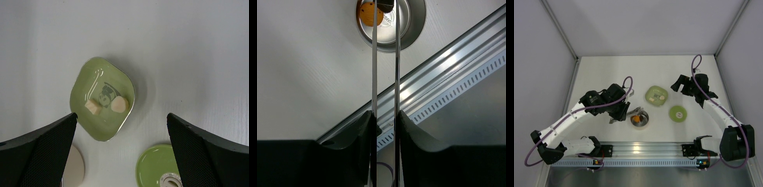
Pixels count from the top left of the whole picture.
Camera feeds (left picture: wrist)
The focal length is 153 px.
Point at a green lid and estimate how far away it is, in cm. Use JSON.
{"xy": [155, 171], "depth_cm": 25.9}
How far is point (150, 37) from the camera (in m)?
0.274
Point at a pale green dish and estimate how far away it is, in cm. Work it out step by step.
Location: (89, 78)
Edge pixels: (82, 126), (119, 69)
Size in pixels = √((119 − 82)² + (126 − 69)²) = 68 px
Real size ≈ 13.9 cm
Distance = focal length × real size ÷ size in pixels = 153 × 13.9 ÷ 68 = 31.3 cm
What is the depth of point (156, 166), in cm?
25.8
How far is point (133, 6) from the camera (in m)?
0.292
